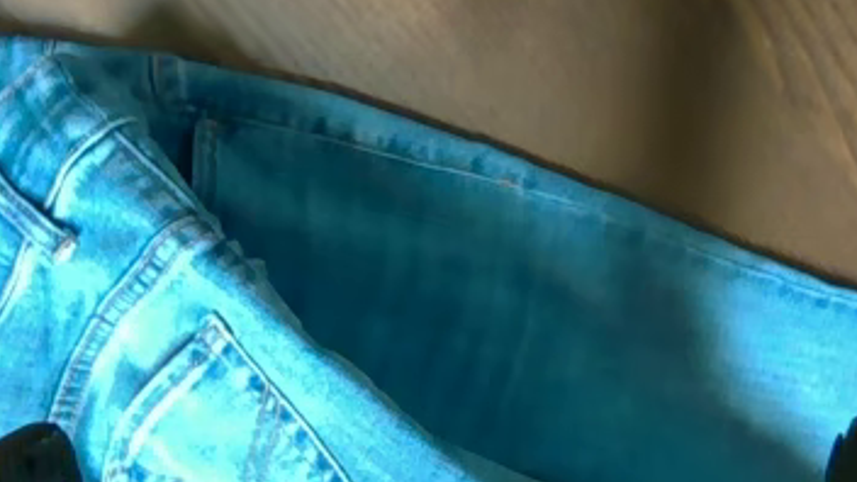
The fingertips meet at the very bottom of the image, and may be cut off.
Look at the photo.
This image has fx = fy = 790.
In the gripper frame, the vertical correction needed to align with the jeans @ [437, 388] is 8in down.
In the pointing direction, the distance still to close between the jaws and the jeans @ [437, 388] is 9in.
